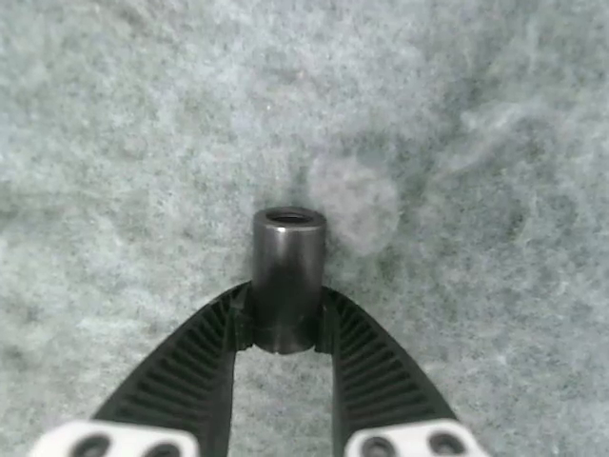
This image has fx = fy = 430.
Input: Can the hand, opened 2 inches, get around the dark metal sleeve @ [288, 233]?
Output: yep
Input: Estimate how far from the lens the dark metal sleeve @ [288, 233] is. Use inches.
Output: 4.2 inches
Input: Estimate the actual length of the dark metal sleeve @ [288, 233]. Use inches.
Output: 1.6 inches
